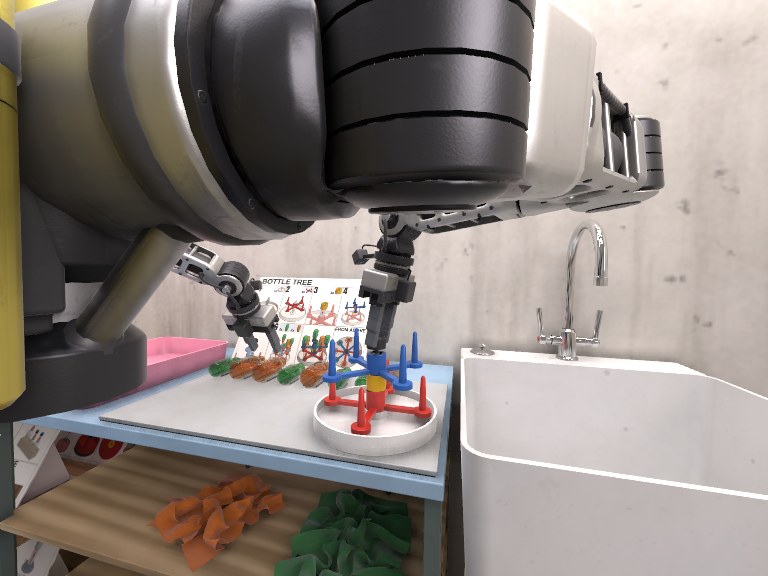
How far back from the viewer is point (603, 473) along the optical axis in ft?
1.145

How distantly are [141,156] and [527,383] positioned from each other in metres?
0.885

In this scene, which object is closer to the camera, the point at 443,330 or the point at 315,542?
the point at 315,542

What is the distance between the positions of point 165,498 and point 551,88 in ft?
3.376

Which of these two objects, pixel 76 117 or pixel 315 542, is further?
pixel 315 542

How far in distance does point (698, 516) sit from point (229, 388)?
0.795 meters

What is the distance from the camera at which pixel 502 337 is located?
93.6 cm

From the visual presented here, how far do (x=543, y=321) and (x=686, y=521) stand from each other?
0.612m

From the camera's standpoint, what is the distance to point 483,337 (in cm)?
94.9

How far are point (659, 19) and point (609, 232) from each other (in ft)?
1.839

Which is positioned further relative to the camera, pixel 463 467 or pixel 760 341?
pixel 760 341

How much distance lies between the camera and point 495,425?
82.6cm

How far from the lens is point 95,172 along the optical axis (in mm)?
134

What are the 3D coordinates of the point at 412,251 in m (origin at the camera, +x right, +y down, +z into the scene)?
(0.049, -0.063, 0.536)

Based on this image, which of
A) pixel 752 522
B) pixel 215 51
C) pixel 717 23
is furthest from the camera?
pixel 717 23

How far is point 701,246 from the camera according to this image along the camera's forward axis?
0.810 metres

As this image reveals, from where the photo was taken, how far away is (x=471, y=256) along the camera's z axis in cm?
94.9

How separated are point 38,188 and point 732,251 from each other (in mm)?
1237

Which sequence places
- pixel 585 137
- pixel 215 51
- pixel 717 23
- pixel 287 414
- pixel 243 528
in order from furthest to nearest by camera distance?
pixel 717 23 > pixel 243 528 > pixel 287 414 > pixel 585 137 > pixel 215 51

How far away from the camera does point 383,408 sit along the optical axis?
556 mm

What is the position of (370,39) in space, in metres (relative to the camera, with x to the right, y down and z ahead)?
(-0.004, -0.083, 0.104)

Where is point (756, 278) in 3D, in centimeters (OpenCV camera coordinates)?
(93.9, -2.4, 78.5)

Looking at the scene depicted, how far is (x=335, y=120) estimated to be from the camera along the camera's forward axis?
120 mm
